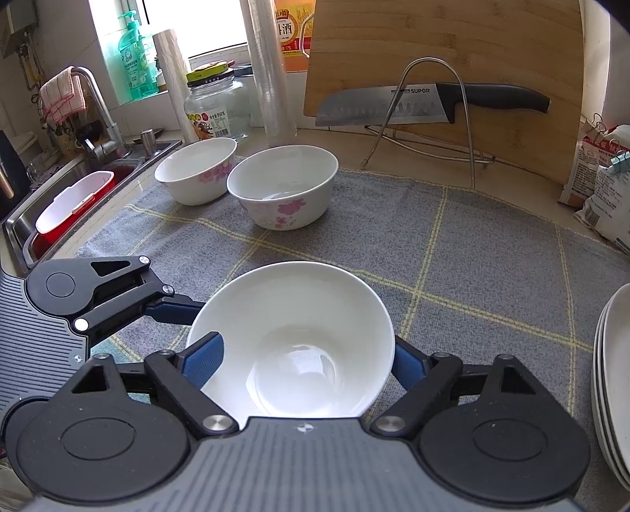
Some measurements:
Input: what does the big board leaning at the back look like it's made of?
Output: wood, maybe bamboo
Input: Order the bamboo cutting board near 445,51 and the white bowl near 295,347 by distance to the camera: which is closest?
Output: That's the white bowl.
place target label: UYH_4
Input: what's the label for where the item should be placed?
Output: the place target label is UYH_4.
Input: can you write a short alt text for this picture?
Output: a gripper holds a bowl over a cloth-covered kitchen counter near a sink and a window.
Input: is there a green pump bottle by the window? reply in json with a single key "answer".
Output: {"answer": "yes"}
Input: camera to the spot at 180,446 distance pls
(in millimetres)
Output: The camera is 46 mm from the spot at 180,446.
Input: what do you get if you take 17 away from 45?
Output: 45 minus 17 is 28.
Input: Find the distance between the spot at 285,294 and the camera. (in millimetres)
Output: I'd estimate 164 mm.
